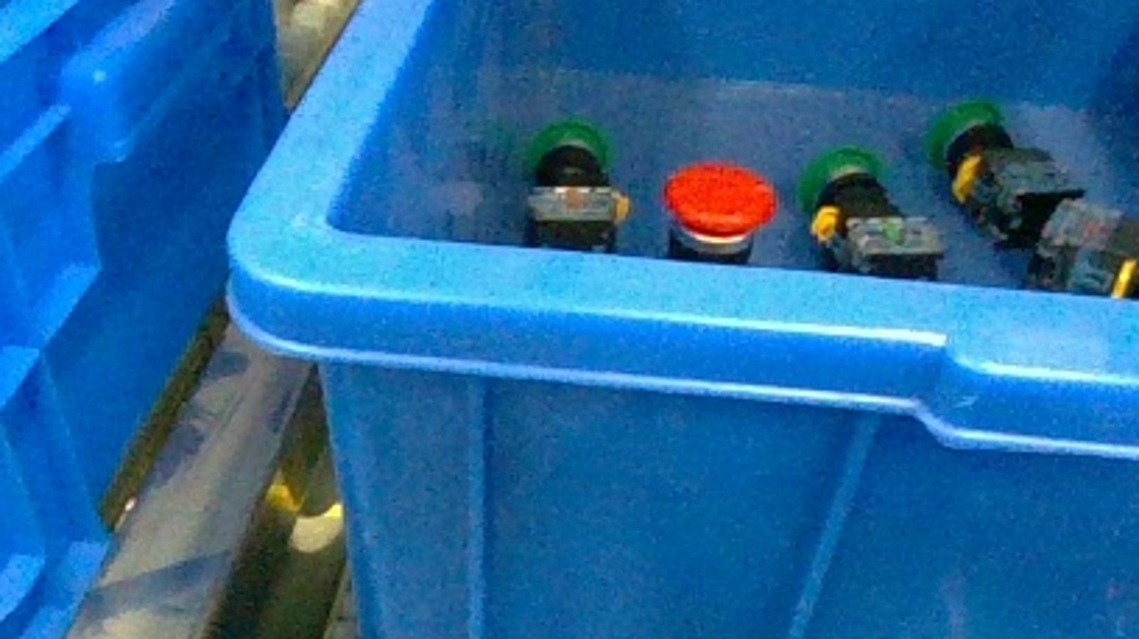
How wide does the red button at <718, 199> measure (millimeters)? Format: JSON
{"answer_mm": 40}

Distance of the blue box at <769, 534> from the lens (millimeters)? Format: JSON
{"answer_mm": 213}

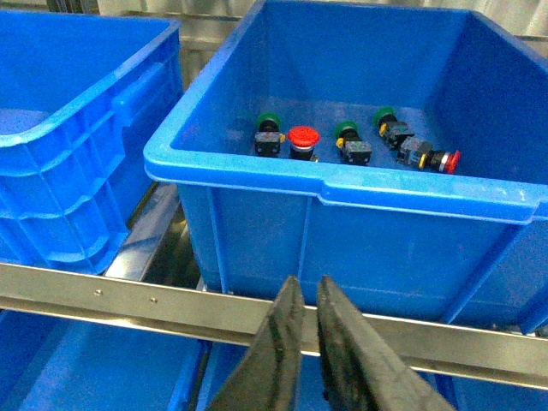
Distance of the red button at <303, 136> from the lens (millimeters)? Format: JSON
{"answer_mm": 474}

